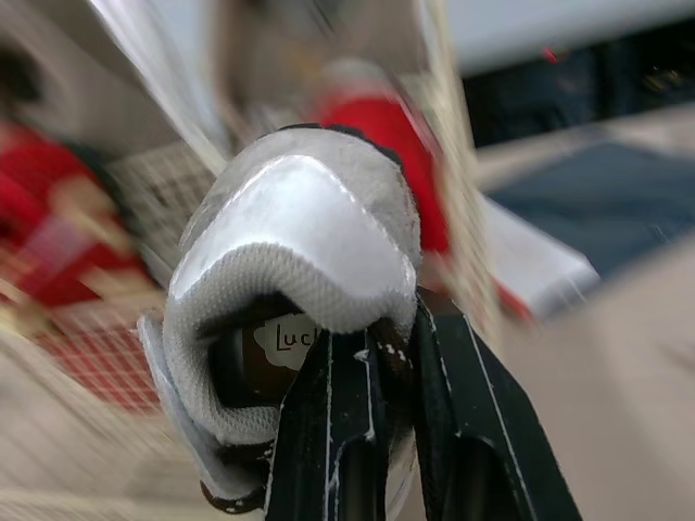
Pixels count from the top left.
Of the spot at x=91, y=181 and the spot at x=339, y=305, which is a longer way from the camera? The spot at x=91, y=181.
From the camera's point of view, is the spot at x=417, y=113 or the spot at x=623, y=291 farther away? The spot at x=623, y=291.
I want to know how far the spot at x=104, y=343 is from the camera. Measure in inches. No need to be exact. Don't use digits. Eight inches.
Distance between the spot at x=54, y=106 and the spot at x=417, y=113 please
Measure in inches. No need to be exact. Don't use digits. Seven inches.
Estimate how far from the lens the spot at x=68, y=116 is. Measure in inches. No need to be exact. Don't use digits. Eight inches.
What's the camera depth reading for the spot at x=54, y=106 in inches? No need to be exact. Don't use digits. Eight inches.
